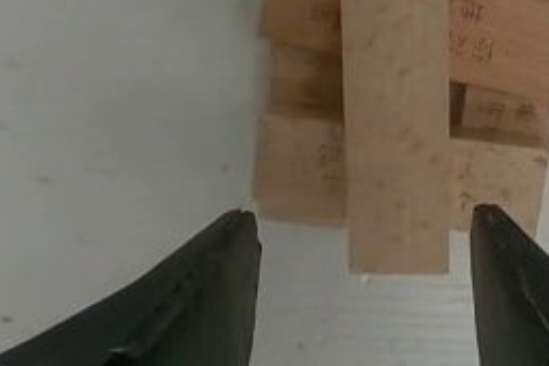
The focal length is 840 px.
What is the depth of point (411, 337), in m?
0.256
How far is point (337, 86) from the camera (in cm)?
22.3
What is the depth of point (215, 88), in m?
0.242
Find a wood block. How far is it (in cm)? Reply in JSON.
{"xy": [396, 5], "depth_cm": 19.1}
